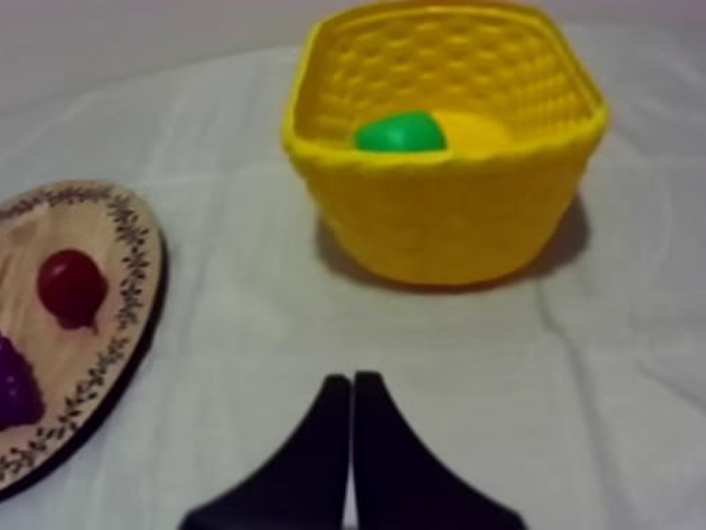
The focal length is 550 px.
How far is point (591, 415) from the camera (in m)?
0.26
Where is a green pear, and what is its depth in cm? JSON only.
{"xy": [400, 133], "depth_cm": 35.4}
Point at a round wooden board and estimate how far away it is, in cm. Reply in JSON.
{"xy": [9, 254], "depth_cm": 39.5}
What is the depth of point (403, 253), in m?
0.30
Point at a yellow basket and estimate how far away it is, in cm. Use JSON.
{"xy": [447, 212], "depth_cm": 27.2}
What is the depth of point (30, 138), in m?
0.53
